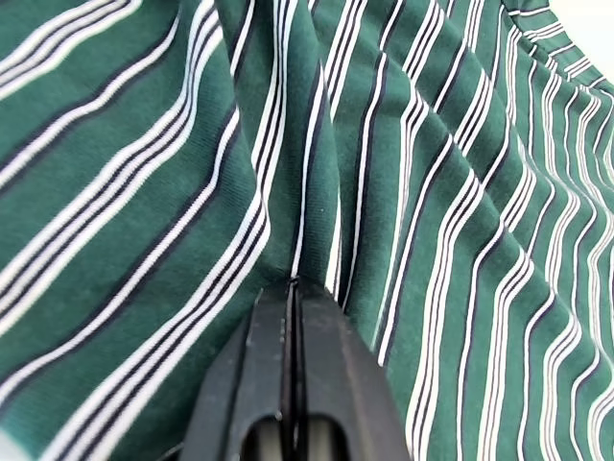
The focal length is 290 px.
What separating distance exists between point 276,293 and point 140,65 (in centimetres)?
8.3

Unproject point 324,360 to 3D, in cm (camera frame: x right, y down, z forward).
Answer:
(0.4, 2.3, 6.2)

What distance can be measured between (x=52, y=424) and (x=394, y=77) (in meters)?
0.165

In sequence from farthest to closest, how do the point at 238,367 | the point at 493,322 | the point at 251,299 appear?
the point at 493,322, the point at 251,299, the point at 238,367

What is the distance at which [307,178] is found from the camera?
9.7 cm

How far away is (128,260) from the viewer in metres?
0.082

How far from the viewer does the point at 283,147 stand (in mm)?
99

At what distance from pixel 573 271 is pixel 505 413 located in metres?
0.094

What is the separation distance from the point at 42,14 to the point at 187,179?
0.224 feet

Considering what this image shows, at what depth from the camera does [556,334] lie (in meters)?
0.133

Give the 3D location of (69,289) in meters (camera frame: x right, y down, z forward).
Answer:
(-0.063, 0.010, 0.078)

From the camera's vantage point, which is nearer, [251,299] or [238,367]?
[238,367]

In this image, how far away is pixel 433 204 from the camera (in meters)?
0.118

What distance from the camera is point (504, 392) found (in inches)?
4.66

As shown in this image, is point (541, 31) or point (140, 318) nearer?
point (140, 318)

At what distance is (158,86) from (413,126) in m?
0.095

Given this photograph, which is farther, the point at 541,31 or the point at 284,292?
the point at 541,31

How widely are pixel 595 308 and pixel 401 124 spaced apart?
0.485ft

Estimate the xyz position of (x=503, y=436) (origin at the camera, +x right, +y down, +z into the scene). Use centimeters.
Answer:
(7.7, 7.2, 11.3)

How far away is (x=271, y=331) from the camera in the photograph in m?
0.070

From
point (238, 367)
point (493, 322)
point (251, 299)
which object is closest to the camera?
point (238, 367)

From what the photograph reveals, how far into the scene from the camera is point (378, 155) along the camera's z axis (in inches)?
4.31

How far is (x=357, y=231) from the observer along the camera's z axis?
10.2 cm
